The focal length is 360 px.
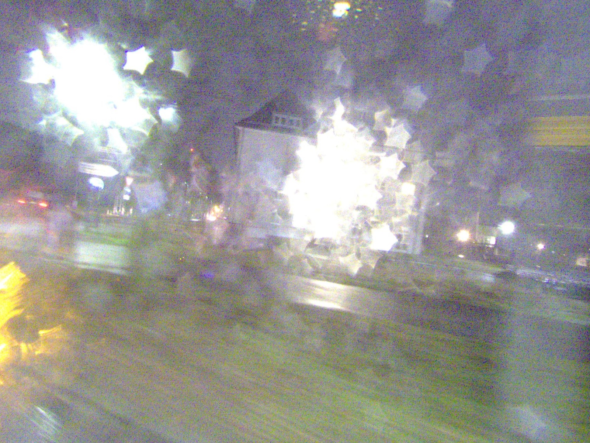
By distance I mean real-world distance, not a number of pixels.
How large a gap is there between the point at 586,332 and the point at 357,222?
119 feet

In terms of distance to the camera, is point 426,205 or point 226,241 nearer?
point 226,241

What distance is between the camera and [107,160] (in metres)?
17.2

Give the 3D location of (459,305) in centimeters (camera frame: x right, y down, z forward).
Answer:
(409, 202, 921)

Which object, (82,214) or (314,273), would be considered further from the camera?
(314,273)

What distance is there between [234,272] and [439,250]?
4089cm

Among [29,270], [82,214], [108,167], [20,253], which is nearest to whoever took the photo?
[29,270]

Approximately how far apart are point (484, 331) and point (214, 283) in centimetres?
556

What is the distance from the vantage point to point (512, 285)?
54.2 ft

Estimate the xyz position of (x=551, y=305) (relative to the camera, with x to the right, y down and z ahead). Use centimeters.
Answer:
(178, 56, 261)

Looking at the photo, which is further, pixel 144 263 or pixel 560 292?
pixel 144 263

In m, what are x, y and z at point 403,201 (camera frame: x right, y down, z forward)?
(13.18, -2.35, 44.87)

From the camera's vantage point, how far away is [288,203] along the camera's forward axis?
42784 millimetres

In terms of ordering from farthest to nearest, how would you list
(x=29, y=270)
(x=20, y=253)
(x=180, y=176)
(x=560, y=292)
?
(x=180, y=176), (x=20, y=253), (x=29, y=270), (x=560, y=292)

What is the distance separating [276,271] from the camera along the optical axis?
1136cm

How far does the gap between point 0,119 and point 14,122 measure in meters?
0.29

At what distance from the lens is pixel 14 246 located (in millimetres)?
10043

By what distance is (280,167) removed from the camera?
42.7 m

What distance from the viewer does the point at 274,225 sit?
140 feet

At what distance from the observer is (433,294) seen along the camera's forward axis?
10582 mm

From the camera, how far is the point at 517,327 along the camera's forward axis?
748cm

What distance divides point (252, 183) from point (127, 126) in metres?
25.1

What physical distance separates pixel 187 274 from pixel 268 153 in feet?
114
